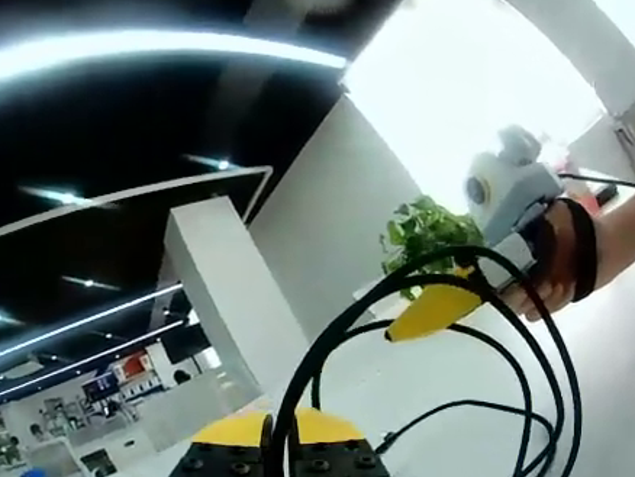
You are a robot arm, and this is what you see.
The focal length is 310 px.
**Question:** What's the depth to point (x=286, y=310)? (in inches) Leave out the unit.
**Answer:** 117.8

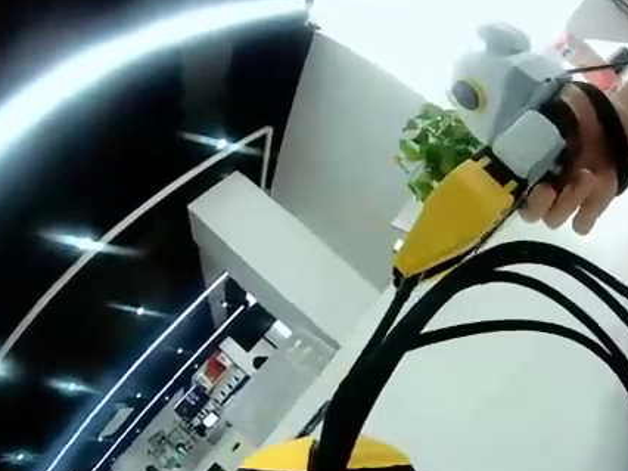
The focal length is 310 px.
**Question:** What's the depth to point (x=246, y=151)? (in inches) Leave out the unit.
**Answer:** 139.5

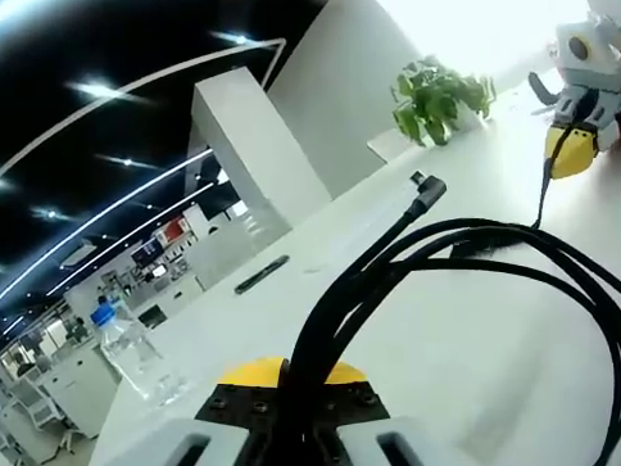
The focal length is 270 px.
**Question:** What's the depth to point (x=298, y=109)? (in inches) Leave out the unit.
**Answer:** 146.9

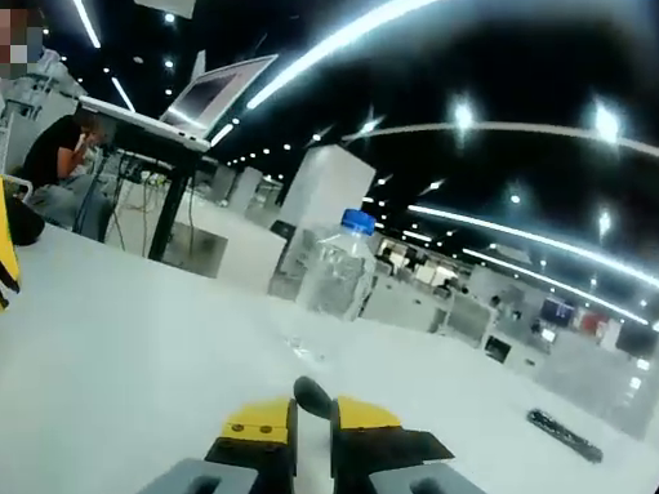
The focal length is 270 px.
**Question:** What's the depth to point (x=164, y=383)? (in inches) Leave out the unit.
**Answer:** 4.5

